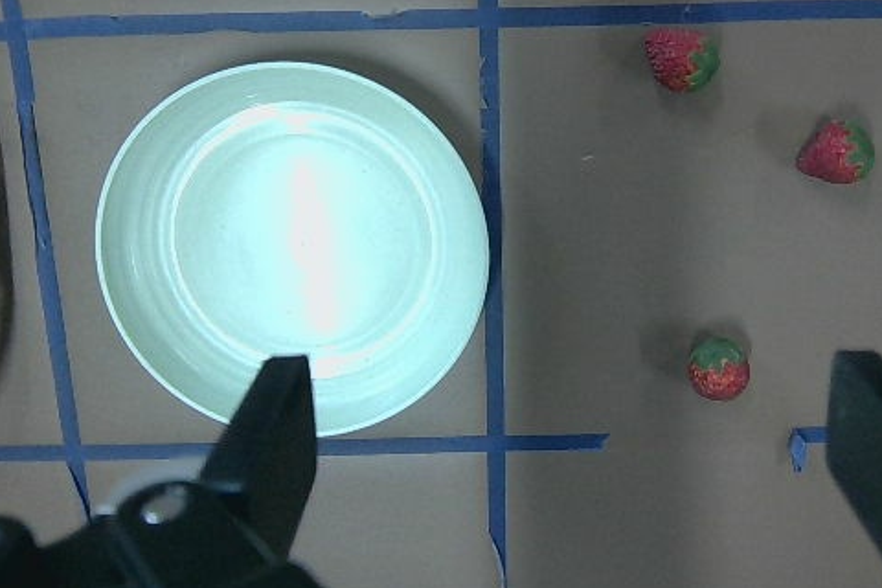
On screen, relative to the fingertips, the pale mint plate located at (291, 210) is higher.
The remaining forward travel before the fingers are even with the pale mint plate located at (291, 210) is 282 mm.
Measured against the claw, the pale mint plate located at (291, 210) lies left.
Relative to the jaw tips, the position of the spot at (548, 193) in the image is higher.
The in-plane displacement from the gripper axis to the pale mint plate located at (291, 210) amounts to 130 mm left and 42 mm down.
